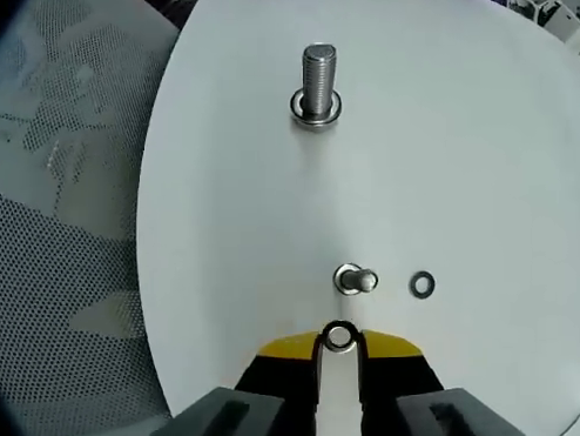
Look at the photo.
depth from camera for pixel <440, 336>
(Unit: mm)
about 137 mm
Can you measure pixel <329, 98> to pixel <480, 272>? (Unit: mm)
about 170 mm
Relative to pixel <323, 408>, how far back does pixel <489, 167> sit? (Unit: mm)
about 28 mm
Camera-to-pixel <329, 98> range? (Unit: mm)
about 151 mm
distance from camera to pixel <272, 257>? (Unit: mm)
about 160 mm
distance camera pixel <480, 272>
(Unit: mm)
about 144 mm
